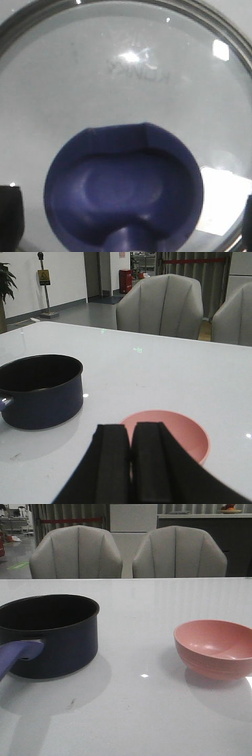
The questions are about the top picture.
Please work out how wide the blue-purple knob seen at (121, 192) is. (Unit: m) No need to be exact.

0.06 m

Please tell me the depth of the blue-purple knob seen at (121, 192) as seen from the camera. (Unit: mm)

133 mm

